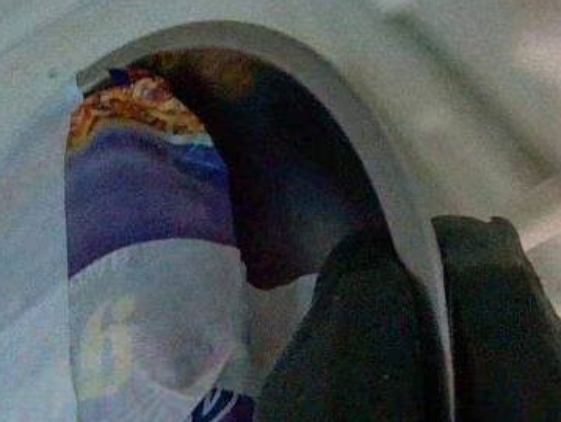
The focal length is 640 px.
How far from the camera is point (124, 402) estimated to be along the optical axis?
99 millimetres

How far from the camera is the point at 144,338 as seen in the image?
0.102 meters

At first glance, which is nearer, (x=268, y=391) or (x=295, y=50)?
(x=268, y=391)

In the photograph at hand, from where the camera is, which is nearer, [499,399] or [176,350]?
[499,399]

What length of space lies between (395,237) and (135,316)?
47 millimetres

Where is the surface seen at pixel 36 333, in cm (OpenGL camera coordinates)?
(-4.1, -2.1, -11.3)

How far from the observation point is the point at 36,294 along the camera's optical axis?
11.7 cm

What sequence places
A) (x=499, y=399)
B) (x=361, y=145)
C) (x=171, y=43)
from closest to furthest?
1. (x=499, y=399)
2. (x=361, y=145)
3. (x=171, y=43)

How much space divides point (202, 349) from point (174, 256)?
0.018 metres

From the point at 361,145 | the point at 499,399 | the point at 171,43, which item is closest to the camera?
the point at 499,399

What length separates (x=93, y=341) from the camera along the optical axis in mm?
105

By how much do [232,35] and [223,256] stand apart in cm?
4.5

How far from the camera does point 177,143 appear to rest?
0.430 ft

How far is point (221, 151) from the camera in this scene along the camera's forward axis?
14.3 centimetres

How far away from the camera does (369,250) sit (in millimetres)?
78

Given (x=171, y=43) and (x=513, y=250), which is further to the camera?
(x=171, y=43)

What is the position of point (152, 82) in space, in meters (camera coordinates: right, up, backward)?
(-0.027, 0.027, -0.139)

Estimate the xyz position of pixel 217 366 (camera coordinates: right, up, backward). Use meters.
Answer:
(-0.009, -0.024, -0.099)

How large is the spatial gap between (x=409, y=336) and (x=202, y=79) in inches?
3.58

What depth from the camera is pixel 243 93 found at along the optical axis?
13.4 centimetres

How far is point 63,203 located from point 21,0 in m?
0.211

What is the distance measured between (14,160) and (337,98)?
7.9cm

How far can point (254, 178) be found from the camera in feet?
0.457
